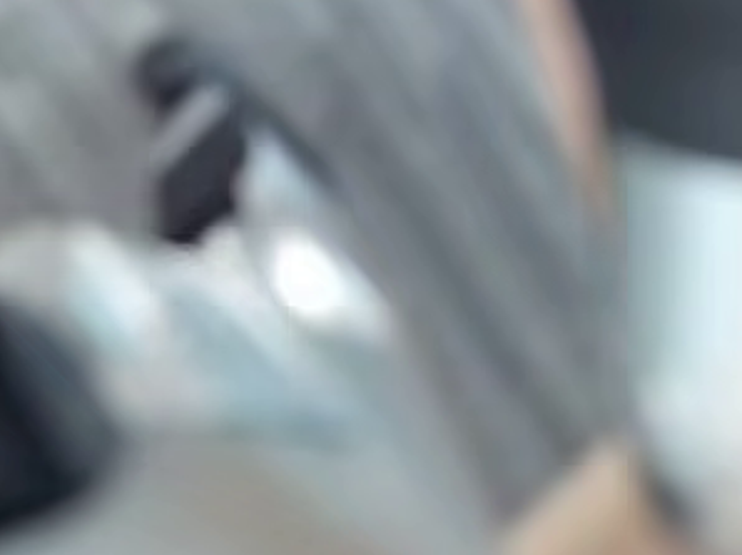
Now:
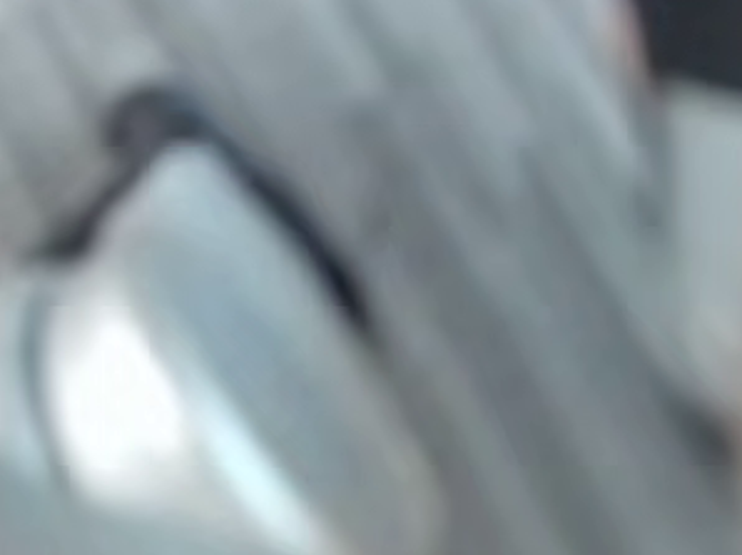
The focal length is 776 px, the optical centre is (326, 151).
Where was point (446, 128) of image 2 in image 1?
[384, 56]
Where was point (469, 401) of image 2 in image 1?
[408, 254]
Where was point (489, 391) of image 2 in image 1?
[422, 246]
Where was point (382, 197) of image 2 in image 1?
[339, 113]
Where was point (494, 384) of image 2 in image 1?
[425, 241]
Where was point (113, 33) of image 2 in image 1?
out of view
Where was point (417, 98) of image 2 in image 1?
[361, 34]
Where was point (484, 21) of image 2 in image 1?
out of view
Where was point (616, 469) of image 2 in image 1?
[509, 290]
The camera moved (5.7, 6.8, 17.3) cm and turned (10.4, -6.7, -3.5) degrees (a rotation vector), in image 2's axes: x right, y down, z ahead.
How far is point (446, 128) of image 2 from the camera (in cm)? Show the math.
Same point in image 1: (384, 56)
Lens distortion: small
Without the rotation = (384, 56) rotated by (-10.4, 6.7, 3.5) degrees = (478, 204)
Disparity in y = 204 - 128 = 76 px
Pixels from centre = 204 - 151 = 53 px
Depth = (focal length * move down - pixels from centre * move ahead) / disparity = (776 * 6.8 - 53 * 17.3) / 76 = (5276.8 - 916.9) / 76 = 4359.9 / 76 = 57.4 cm
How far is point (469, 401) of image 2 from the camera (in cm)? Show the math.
Same point in image 1: (408, 254)
Lens distortion: small
Without the rotation = (408, 254) rotated by (-10.4, 6.7, 3.5) degrees = (496, 414)
Disparity in x = 496 - 469 = 27 px
Pixels from centre = 496 - 326 = 170 px
Depth = (focal length * move right - pixels from centre * move ahead) / disparity = (776 * 5.7 - 170 * 17.3) / 27 = (4423.2 - 2941) / 27 = 1482.2 / 27 = 54.9 cm
